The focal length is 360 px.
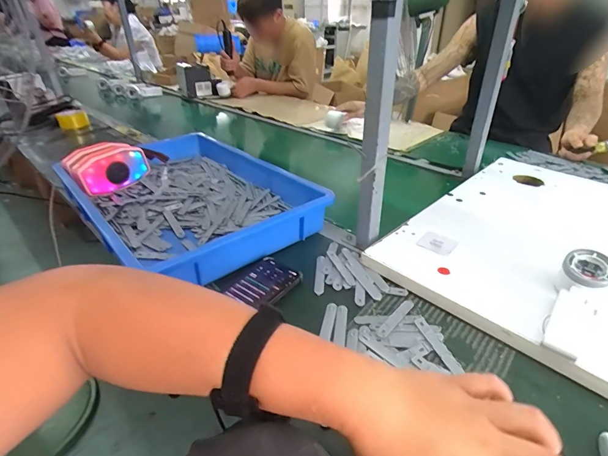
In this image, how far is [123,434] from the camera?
3.592 ft

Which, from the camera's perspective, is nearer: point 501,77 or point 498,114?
point 501,77

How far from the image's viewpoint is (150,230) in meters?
0.69

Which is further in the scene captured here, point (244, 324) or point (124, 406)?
point (124, 406)

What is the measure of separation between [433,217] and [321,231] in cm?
21.7

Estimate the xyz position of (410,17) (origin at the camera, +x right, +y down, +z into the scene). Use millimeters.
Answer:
(487, -962, 1639)

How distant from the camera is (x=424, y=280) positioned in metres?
0.54

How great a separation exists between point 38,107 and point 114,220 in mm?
1333

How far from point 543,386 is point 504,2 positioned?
0.70 meters

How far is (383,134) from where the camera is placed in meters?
0.54

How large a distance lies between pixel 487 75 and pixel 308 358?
2.584 ft

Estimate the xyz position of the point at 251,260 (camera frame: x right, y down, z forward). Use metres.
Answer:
(-0.089, 0.054, 0.608)

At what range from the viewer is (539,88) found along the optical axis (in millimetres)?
1191

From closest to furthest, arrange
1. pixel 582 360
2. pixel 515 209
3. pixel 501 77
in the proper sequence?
pixel 582 360, pixel 515 209, pixel 501 77

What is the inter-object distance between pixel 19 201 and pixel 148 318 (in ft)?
8.58

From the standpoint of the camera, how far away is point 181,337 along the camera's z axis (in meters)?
0.25

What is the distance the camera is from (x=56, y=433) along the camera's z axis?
114.0 cm

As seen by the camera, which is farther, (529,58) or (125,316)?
(529,58)

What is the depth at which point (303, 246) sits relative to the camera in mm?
667

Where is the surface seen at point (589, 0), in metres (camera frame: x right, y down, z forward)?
(0.809, -0.643, 1.016)

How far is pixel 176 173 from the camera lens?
914 millimetres

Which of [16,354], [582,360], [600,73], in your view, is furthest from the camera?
[600,73]

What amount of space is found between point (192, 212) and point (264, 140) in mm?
1157
